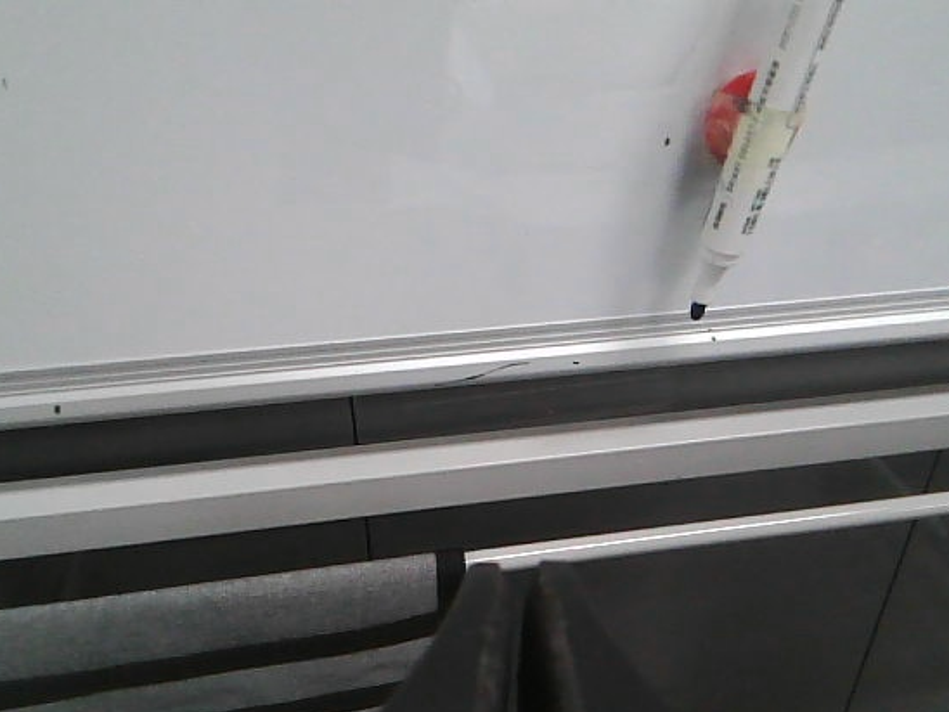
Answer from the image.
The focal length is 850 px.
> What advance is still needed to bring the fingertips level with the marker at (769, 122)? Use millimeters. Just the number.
147
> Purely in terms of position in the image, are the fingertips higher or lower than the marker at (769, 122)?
lower
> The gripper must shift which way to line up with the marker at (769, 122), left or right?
right
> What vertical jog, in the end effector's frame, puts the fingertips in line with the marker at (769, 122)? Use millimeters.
56 up
